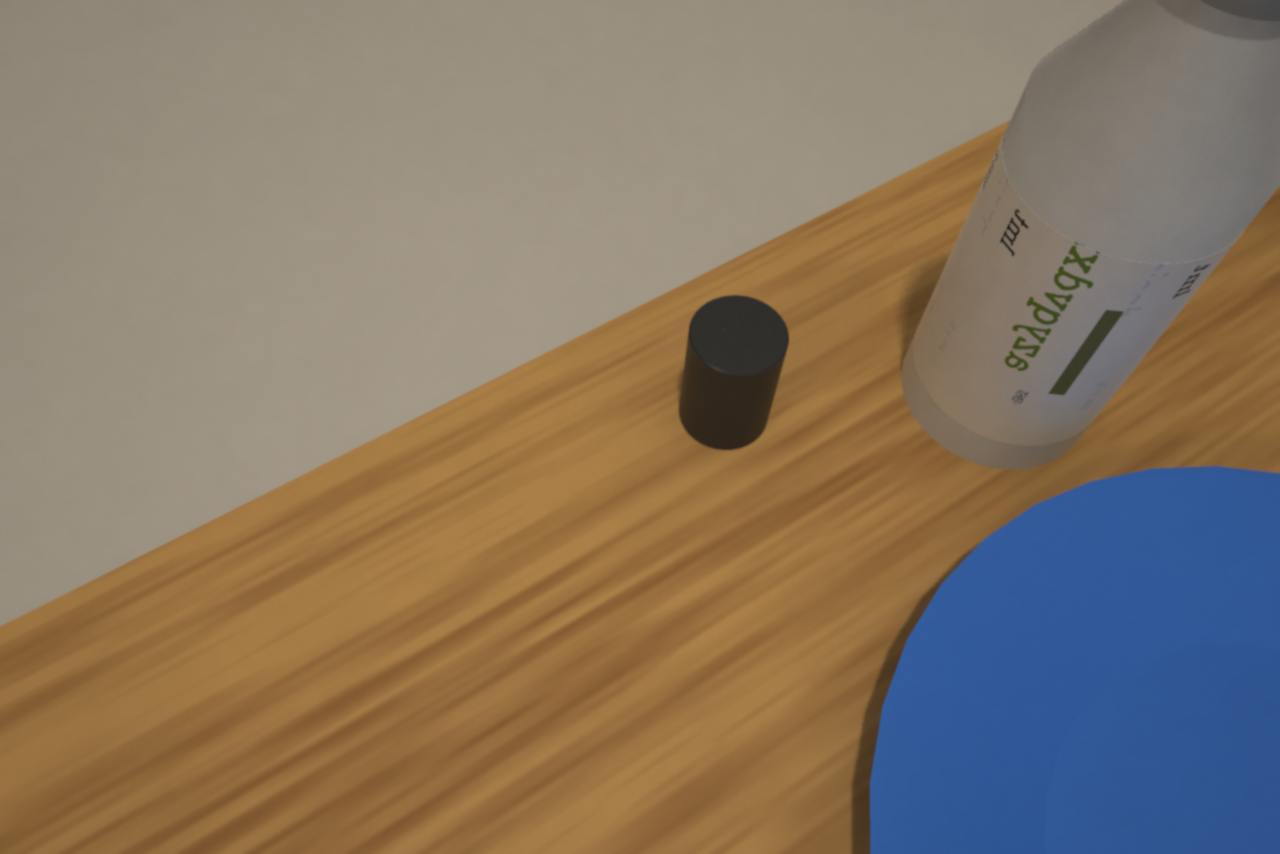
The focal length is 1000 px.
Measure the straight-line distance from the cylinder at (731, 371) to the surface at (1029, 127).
97 millimetres.
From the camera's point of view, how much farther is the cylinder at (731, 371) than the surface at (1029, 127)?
47 millimetres.
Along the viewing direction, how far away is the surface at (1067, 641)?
279 millimetres.
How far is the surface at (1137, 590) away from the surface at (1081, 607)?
19 millimetres.
